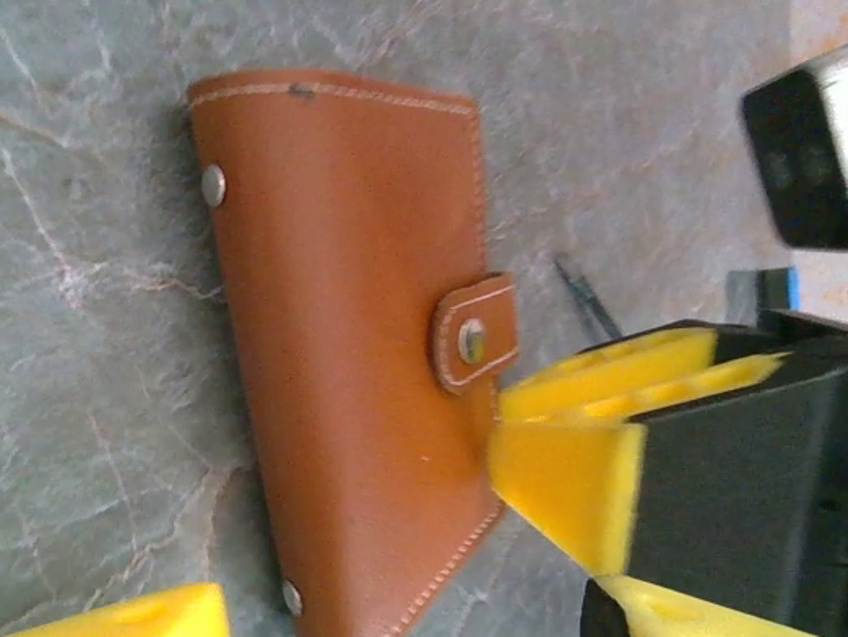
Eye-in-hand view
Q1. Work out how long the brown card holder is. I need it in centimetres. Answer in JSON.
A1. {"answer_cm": 10.4}

